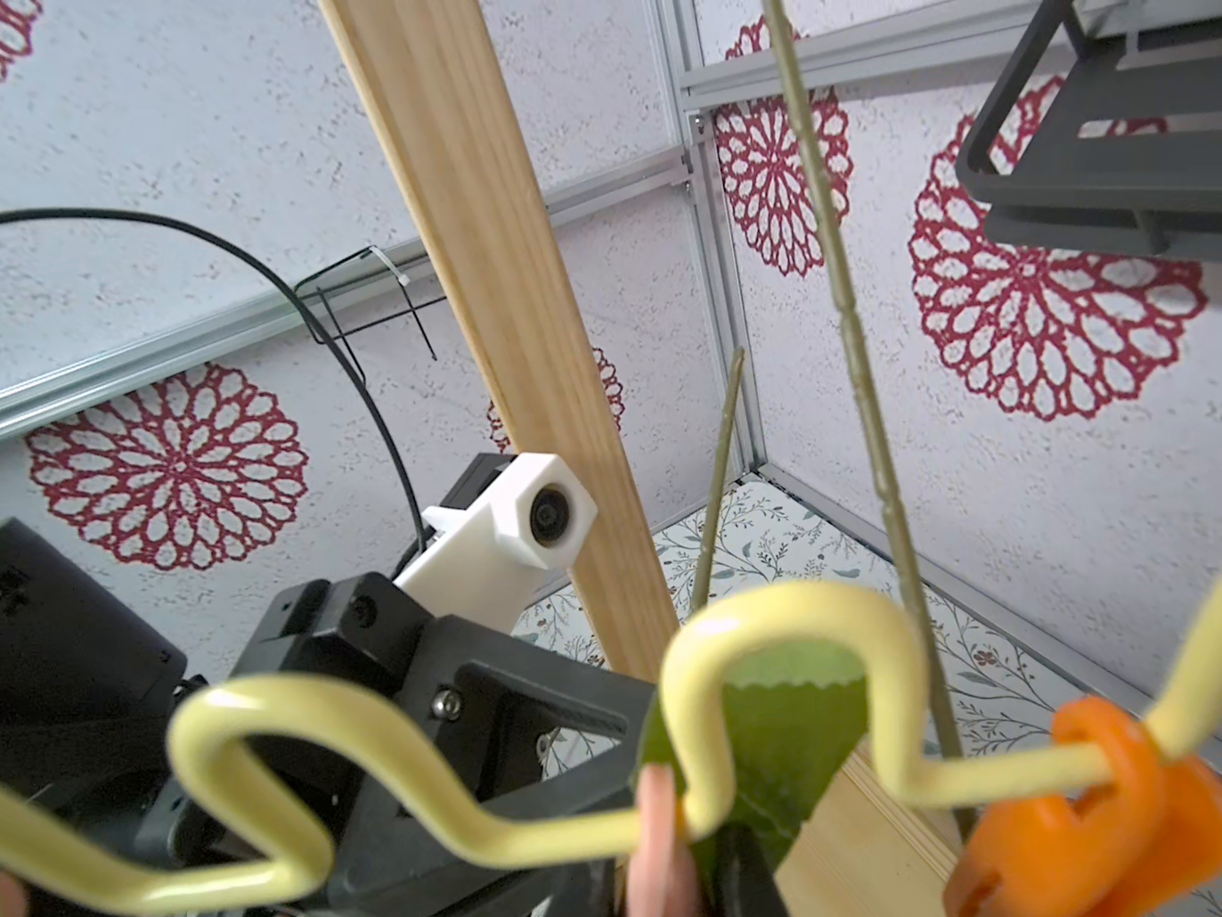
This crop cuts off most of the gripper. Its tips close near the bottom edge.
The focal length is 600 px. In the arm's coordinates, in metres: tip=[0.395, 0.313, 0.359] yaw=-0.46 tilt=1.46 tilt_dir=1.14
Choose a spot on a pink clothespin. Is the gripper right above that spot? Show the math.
Pink clothespin: pixel (658, 814)
Spot straight below the gripper: (668, 865)
Offset right in the image ≈ 0.004 m
Offset up in the image ≈ -0.006 m (measured parallel to the ground, though from here the point appears above the landing spot)
Image right, in the arm's axes = (cos(yaw), sin(yaw)) = (cos(-0.46), sin(-0.46)) = (0.896, -0.444)
Image up, in the arm's axes = (-sin(yaw), cos(yaw)) = (0.444, 0.896)
Move = offset right × image right + offset up × image up = 0.004 × (0.896, -0.444) + (-0.006) × (0.444, 0.896) = (0.001, -0.007) m
Goal = tip + move = (0.395, 0.313) + (0.001, -0.007) = (0.396, 0.306) m
Distance to move = √(0.001² + (-0.007)²) = 0.007 m
Lined up (within 0.02 m)? 0.007 < 0.02, so yes
